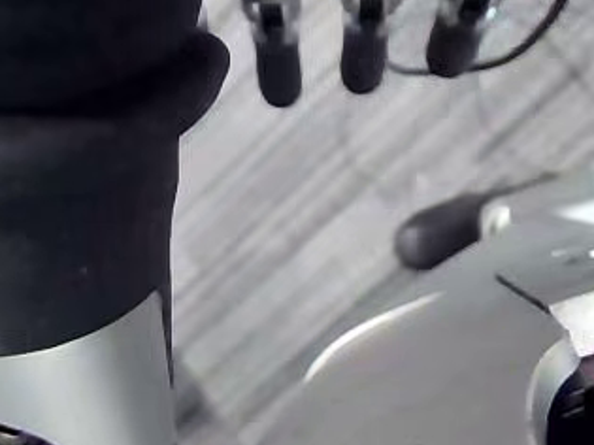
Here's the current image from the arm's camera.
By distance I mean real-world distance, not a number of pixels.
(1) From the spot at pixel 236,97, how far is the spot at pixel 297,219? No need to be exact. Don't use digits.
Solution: Sixteen centimetres.
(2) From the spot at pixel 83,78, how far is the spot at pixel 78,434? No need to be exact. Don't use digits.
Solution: Four centimetres.
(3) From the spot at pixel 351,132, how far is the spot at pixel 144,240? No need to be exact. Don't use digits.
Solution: Fifty-six centimetres.
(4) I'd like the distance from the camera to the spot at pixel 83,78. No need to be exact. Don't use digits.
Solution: Five centimetres.
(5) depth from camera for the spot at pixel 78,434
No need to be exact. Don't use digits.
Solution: Seven centimetres.
